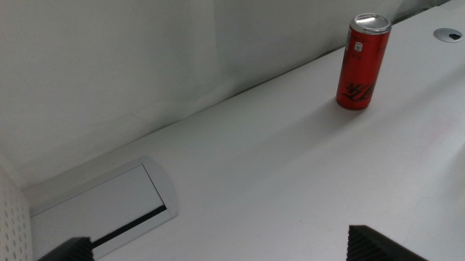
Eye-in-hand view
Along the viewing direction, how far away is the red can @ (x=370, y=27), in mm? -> 450 mm
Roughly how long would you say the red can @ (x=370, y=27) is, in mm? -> 139 mm
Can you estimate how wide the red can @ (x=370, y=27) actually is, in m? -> 0.053 m
